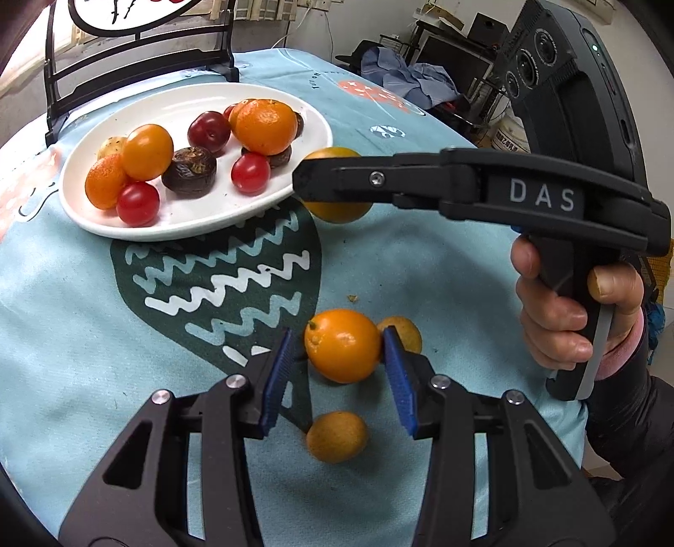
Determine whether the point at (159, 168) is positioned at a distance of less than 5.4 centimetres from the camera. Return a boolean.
false
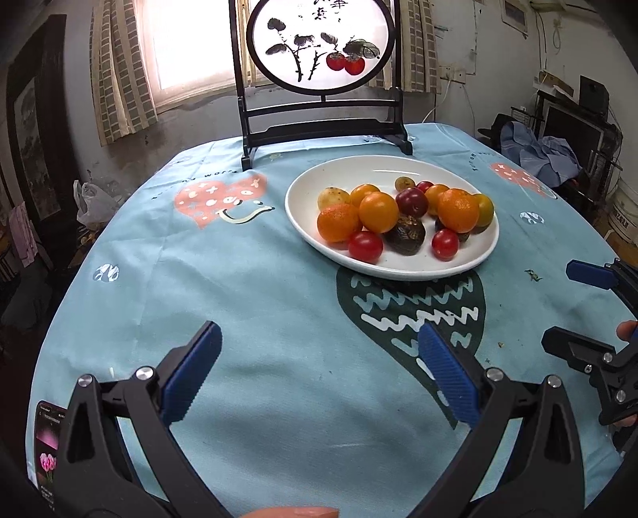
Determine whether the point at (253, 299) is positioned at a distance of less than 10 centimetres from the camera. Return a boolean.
false
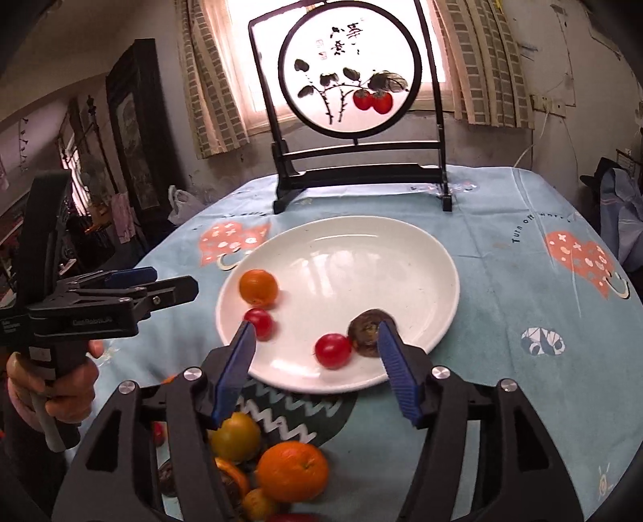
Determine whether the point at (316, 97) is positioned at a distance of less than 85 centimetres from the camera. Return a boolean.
true
